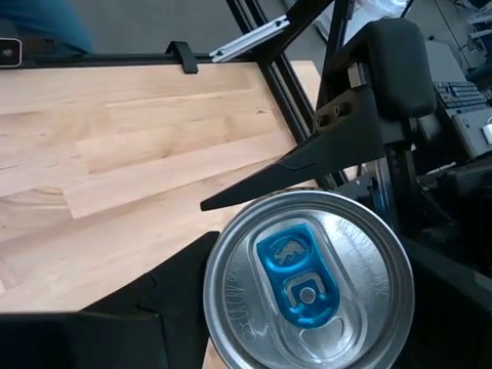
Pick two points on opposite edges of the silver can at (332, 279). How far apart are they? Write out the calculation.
Physical span ≈ 5.0 cm
Endpoints: (205, 279), (412, 279)
Apparent span = 412 - 205 = 207 px
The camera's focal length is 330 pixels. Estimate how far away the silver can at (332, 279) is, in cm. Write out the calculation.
Depth = focal length × physical span / apparent span = 330 × 5.0 / 207 = 8.0 cm
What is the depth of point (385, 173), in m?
0.148
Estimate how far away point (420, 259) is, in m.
0.082
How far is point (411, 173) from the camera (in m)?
0.143
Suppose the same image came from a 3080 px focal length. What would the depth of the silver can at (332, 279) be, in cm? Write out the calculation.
Depth = focal length × physical span / apparent span = 3080 × 5.0 / 207 = 74.4 cm
